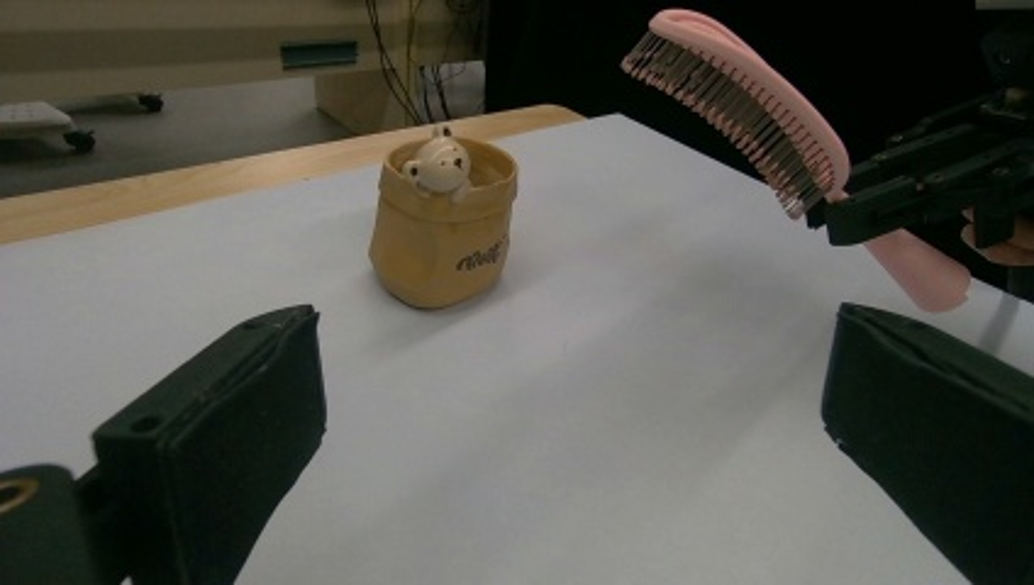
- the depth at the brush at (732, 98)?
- around 236 mm
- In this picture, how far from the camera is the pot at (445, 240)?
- around 285 mm
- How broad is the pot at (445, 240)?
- around 73 mm
